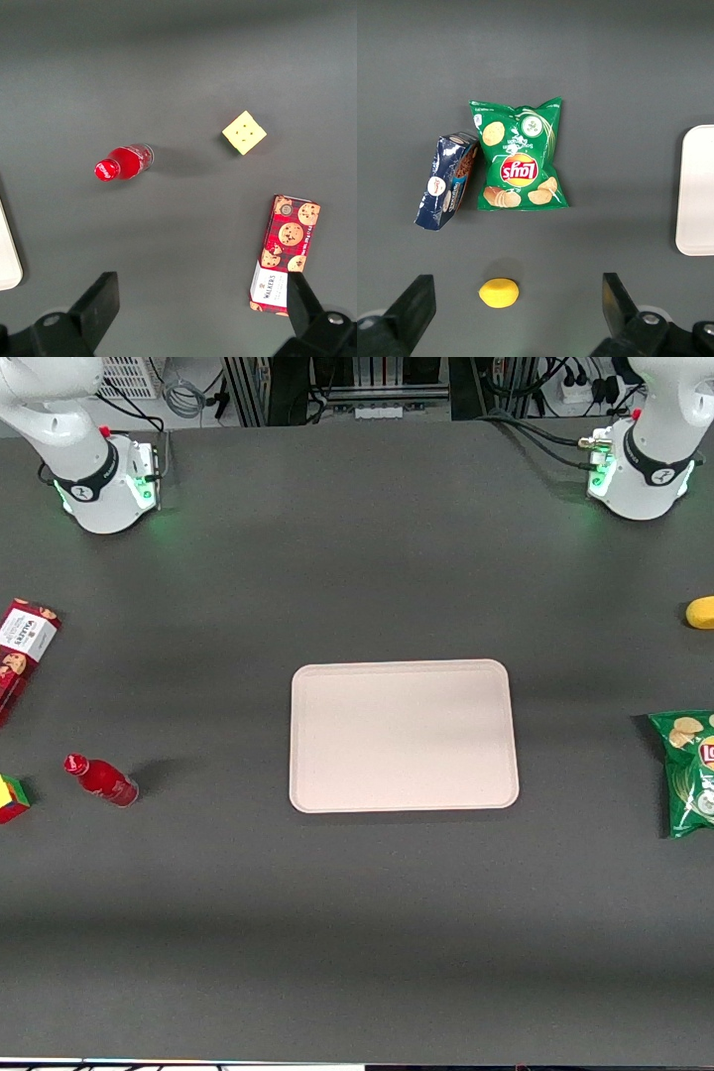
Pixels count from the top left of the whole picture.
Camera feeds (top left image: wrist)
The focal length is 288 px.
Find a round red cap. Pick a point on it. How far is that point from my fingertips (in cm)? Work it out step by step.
Where the fingertips would meet: pixel (199, 277), depth ≈ 15.5 cm
Round red cap: pixel (106, 169), depth ≈ 37.5 cm
Ahead = object depth − fingertip depth = 37.5 − 15.5 = 22.0 cm
Right of the fingertips ≈ -13.6 cm
Down from the fingertips ≈ -6.5 cm
Total distance = √(ahead² + right² + down²) = √(22.0² + (-13.6)² + (-6.5)²) = 26.7 cm
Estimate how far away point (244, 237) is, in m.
0.591
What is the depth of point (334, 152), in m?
0.565
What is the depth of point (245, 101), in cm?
54.3
